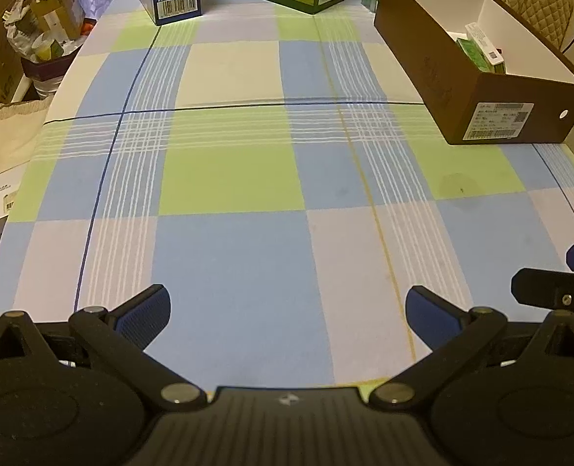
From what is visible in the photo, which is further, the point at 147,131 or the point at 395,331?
the point at 147,131

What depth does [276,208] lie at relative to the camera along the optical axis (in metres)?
0.37

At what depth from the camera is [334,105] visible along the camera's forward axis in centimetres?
47.2

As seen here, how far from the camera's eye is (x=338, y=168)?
1.353 ft

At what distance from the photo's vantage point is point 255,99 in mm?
469

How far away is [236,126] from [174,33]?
11.33 inches

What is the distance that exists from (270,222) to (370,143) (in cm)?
17.1

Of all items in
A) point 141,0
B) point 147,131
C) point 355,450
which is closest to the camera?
point 355,450

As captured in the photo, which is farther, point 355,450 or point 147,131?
point 147,131

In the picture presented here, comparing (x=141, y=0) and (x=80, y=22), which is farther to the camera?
(x=80, y=22)

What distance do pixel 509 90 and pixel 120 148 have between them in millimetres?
486

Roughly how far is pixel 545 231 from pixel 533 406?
43.3 centimetres

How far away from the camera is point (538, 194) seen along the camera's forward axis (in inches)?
16.15

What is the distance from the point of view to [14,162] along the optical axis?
2.377 feet

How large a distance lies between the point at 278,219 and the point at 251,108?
0.18 metres

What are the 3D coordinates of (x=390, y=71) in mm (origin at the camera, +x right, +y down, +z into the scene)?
(165, -255, 527)

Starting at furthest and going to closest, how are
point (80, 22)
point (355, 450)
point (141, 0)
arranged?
point (80, 22), point (141, 0), point (355, 450)

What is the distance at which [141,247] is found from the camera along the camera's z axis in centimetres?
33.9

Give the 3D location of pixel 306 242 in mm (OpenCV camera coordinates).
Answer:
(19, 10, 357)

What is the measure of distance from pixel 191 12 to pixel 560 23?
104.2 cm

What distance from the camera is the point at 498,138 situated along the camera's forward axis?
1.454ft

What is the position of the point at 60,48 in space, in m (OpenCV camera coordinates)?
(-0.745, -0.582, 0.911)

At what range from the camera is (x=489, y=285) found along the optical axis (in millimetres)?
339
